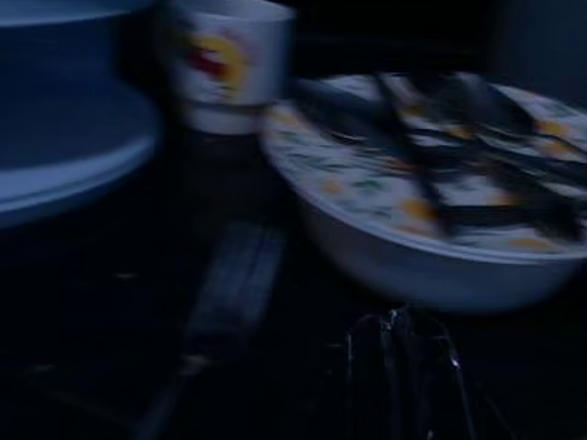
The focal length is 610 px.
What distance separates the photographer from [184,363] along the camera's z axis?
0.222m

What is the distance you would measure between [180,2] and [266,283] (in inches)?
9.23

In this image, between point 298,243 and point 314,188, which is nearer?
point 314,188

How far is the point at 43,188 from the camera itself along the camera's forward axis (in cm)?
29.6

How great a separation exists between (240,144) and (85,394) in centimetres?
21.5

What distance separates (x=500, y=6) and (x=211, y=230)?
0.249 m

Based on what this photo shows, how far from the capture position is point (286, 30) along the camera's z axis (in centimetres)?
38.6

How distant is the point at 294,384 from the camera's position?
215 millimetres

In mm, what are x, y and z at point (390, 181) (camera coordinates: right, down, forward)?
(40, -16, 245)

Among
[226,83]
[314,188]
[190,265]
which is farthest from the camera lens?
[226,83]

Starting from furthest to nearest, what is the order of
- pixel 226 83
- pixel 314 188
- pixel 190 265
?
1. pixel 226 83
2. pixel 190 265
3. pixel 314 188

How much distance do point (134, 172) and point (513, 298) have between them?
0.712 ft

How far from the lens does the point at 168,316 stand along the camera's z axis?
243 mm

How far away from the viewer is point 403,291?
9.29 inches

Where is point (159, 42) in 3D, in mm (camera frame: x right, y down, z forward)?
(-86, -115, 392)

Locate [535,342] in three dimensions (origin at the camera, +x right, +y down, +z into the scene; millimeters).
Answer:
(102, 52, 243)

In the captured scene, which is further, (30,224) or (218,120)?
(218,120)

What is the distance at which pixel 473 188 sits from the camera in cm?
24.0

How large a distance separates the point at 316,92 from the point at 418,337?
221 mm

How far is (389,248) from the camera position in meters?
0.216

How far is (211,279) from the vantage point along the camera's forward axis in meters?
0.264

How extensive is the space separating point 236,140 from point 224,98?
2.9 centimetres

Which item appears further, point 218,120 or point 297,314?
point 218,120
